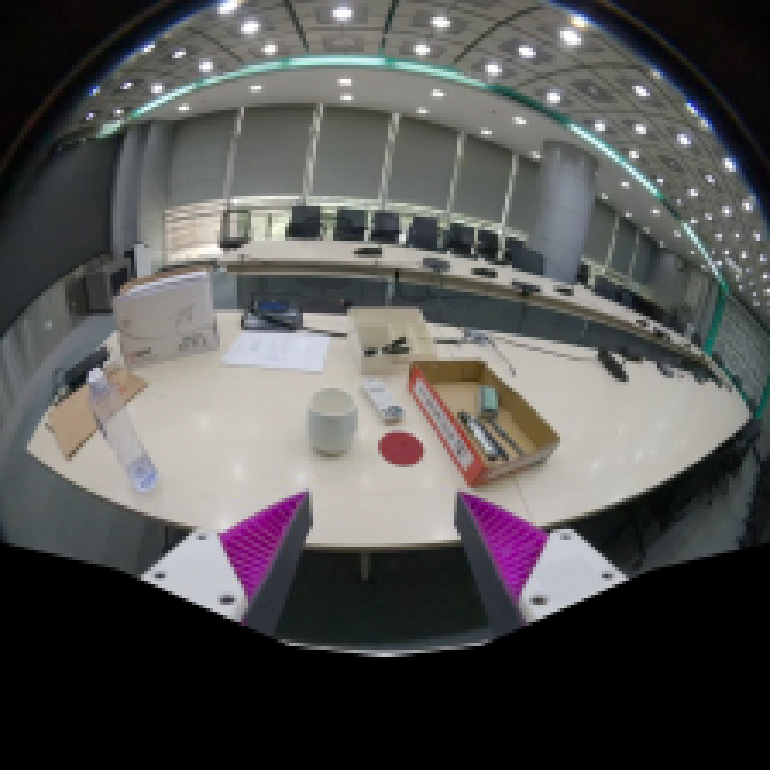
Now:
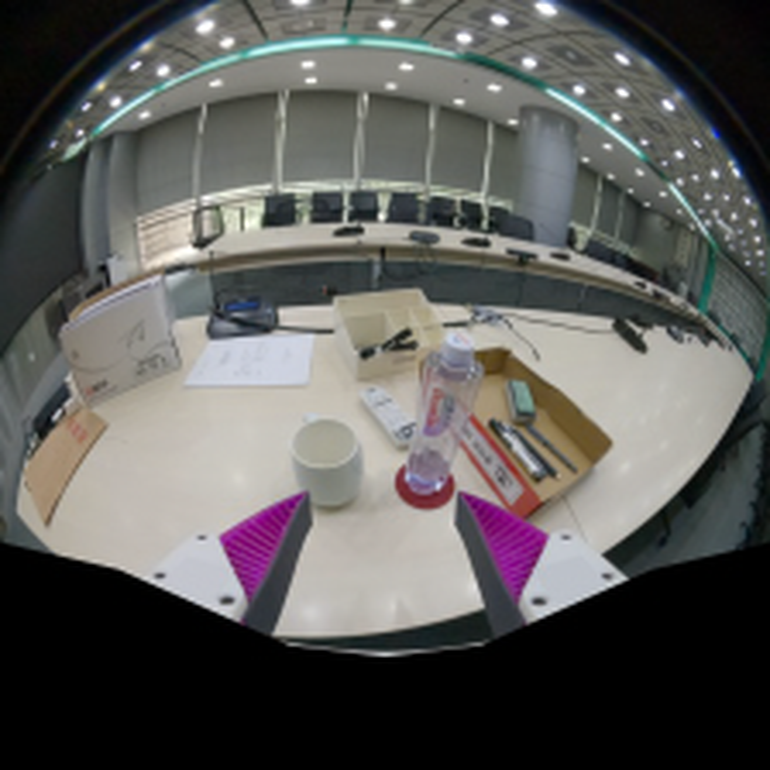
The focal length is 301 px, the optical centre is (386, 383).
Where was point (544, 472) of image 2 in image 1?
[498, 454]
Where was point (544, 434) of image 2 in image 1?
[504, 428]
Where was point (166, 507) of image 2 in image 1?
[199, 444]
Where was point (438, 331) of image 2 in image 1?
[429, 343]
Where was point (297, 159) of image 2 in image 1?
[326, 174]
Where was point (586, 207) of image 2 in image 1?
[602, 245]
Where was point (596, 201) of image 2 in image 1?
[612, 239]
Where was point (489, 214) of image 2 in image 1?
[506, 245]
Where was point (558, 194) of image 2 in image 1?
[572, 230]
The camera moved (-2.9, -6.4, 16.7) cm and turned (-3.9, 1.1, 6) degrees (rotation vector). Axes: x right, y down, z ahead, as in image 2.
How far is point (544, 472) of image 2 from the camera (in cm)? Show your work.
Match in image 1: (498, 454)
Lens distortion: too large to triangulate
Depth by eye: about 43.6 cm
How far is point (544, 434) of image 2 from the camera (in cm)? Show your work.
Match in image 1: (504, 428)
Lens distortion: too large to triangulate
Depth by eye: about 51.7 cm
